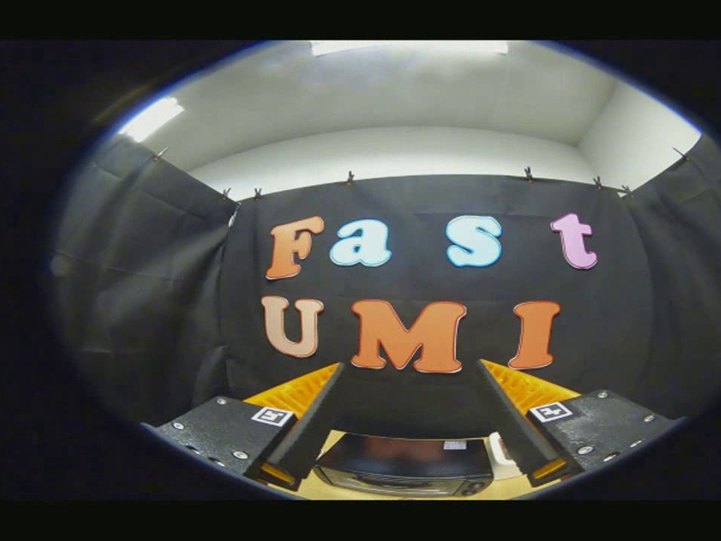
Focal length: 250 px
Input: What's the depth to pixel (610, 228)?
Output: Estimated at 64.5 centimeters.
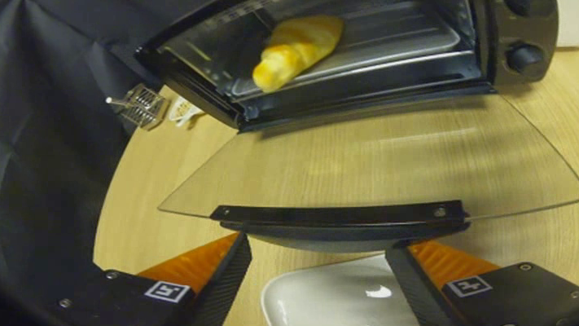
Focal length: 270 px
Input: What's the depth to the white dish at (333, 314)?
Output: Estimated at 19.0 centimeters.
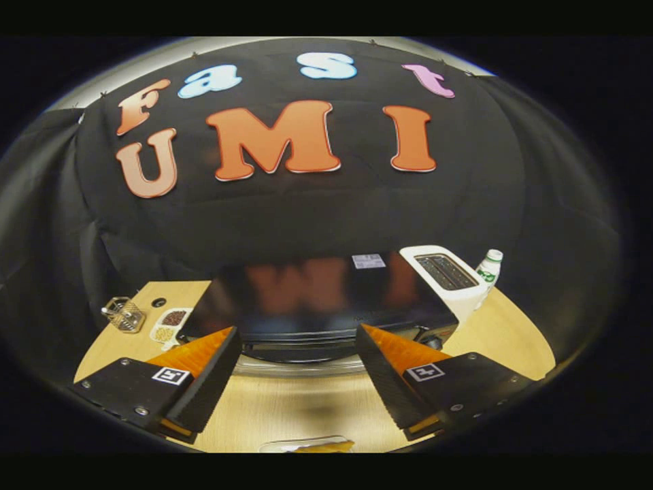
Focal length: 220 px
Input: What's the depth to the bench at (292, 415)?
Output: Estimated at 25.3 centimeters.
